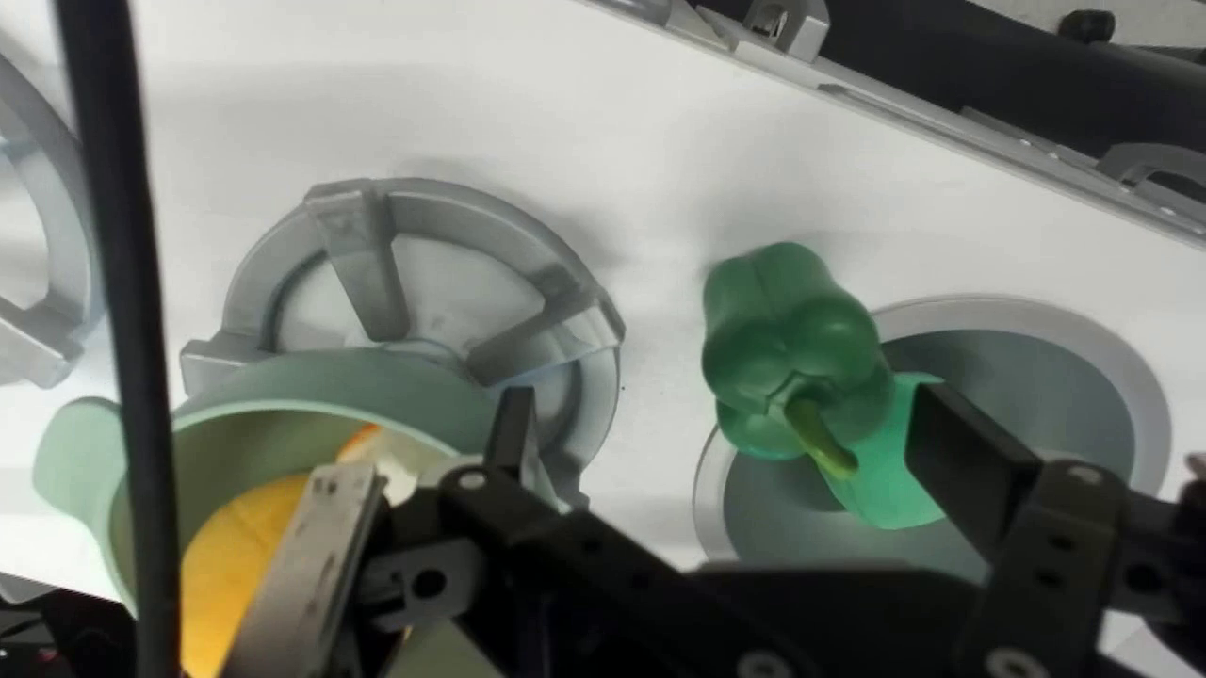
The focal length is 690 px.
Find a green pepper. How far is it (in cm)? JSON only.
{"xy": [797, 375], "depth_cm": 16.6}
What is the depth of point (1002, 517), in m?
0.13
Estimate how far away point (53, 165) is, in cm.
19.4
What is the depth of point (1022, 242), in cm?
20.4
